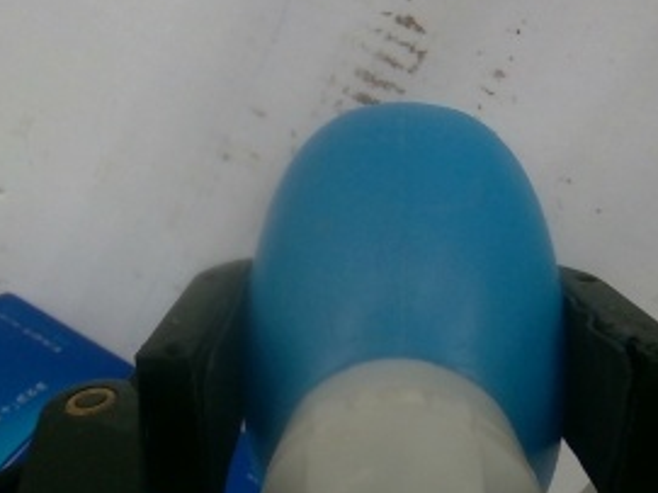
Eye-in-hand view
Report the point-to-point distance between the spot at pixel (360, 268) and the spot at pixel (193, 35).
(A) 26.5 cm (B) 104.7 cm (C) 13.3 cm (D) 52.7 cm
A
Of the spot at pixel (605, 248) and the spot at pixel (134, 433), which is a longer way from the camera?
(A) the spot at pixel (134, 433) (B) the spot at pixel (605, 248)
B
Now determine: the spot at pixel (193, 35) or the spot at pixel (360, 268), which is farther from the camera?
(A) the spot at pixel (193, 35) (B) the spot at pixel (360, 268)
A
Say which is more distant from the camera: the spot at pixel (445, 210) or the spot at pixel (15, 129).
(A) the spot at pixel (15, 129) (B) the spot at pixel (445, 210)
A
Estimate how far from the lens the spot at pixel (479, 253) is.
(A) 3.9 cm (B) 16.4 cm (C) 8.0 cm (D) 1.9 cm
C
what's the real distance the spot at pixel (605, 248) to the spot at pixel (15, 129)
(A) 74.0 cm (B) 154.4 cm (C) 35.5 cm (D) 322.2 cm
C
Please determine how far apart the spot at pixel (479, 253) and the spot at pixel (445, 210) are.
0.9 cm
